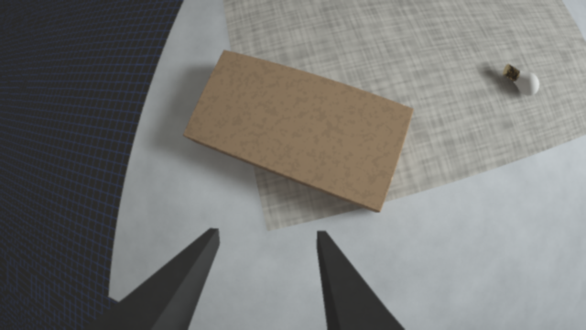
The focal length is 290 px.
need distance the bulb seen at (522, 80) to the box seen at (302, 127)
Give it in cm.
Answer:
Looks like 22.2cm.
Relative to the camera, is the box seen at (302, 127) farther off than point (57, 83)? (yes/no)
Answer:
no
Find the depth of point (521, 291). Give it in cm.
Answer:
Roughly 20.3cm from the viewpoint.
